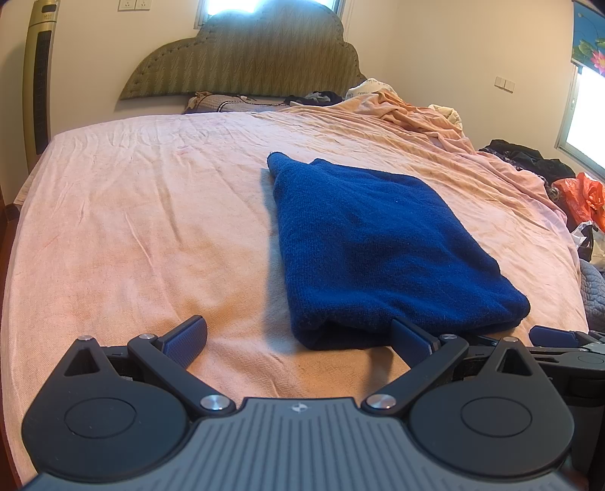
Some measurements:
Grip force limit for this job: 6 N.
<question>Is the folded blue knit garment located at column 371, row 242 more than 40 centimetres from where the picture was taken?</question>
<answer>No.</answer>
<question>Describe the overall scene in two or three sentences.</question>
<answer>This is a bedroom seen from behind a dark gripper, with a large bed covered by a wrinkled, pale pinkish-orange sheet. A folded blue cloth item lies on the bed near the gripper, and more fabrics are piled along the far and right sides. Bright windows are visible at the back and on the right.</answer>
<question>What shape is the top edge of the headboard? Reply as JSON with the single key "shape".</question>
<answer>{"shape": "curved"}</answer>
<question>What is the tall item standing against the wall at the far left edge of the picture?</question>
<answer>It is a tall, narrow tower-like appliance with a pale casing and a dark front strip.</answer>
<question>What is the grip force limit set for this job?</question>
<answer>6 N</answer>
